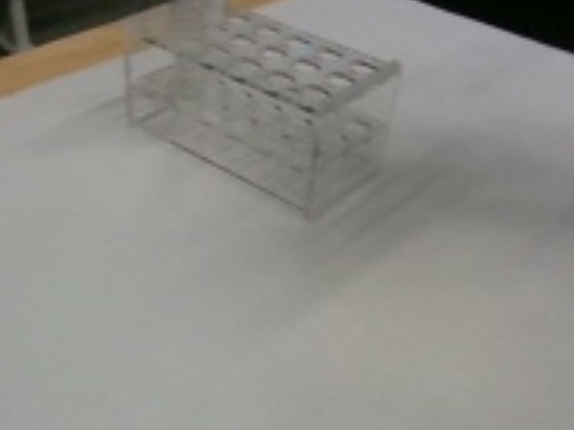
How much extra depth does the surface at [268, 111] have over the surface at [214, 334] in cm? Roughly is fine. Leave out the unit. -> 6
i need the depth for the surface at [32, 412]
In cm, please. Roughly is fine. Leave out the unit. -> 28
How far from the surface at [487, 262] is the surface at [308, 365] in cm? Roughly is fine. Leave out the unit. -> 13
